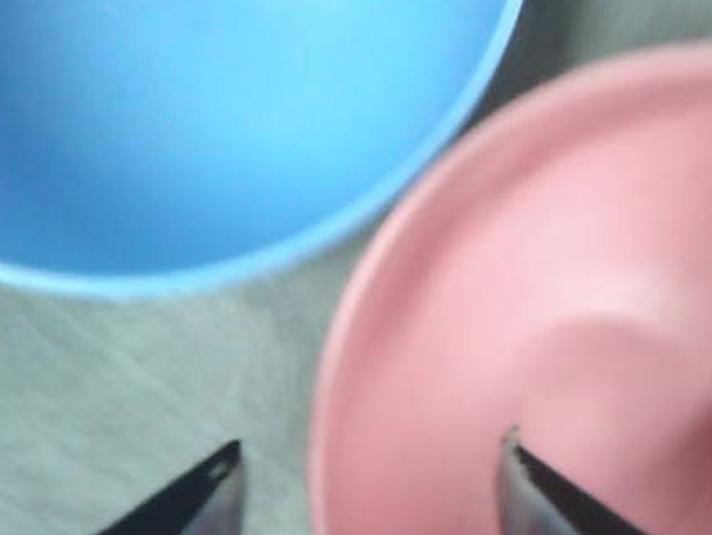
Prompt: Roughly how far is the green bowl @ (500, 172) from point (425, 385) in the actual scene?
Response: This image doesn't seem to have a green bowl in it.

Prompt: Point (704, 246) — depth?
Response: 6.8 inches

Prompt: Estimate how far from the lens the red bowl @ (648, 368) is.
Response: 7.4 inches

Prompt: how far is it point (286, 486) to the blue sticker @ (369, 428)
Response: I'd need a view that shows the blue sticker, and this one doesn't.

